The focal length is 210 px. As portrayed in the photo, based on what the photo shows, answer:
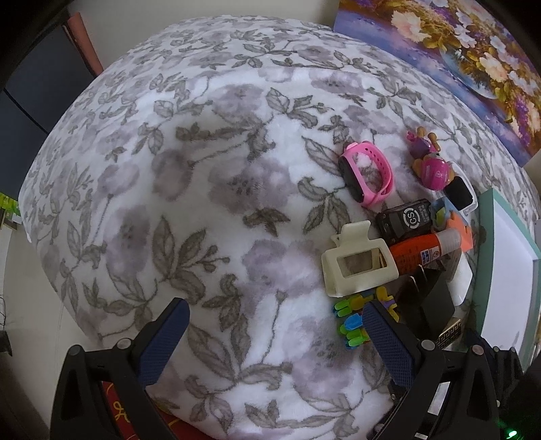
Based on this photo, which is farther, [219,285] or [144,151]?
[144,151]

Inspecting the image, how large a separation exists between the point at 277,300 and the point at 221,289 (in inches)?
1.72

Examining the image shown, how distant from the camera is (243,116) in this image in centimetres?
19.3

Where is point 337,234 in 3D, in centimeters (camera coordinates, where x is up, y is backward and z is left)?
(0.3, -16.5, -5.3)

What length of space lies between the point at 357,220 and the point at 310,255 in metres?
0.052

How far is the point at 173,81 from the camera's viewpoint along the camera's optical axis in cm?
21.5

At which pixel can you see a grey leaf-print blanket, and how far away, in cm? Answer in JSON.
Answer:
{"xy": [189, 190], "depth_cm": 17.2}

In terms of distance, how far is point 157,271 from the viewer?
156 mm

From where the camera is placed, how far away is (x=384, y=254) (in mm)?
137

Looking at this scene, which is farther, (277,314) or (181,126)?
(181,126)

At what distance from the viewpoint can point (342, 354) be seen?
14.2 cm

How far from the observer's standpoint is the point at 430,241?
0.128 m

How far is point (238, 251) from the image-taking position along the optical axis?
16.1 cm

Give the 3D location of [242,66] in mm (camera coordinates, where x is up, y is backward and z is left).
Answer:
(245, -219, 45)

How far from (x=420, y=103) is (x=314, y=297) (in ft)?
1.057

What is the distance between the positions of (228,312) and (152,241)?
0.091 meters

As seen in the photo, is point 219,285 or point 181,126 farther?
point 181,126

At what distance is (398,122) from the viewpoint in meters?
0.198
